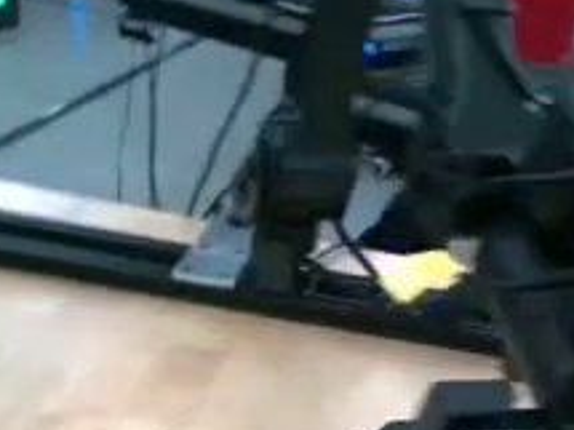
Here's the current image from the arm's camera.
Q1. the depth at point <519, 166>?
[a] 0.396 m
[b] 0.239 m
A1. [a]

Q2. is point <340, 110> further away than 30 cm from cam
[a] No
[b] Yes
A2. [b]

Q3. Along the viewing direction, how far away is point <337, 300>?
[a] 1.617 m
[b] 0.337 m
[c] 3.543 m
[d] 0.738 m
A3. [d]

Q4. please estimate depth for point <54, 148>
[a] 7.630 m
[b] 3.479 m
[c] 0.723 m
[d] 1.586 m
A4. [b]

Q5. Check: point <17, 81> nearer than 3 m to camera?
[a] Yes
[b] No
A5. [b]

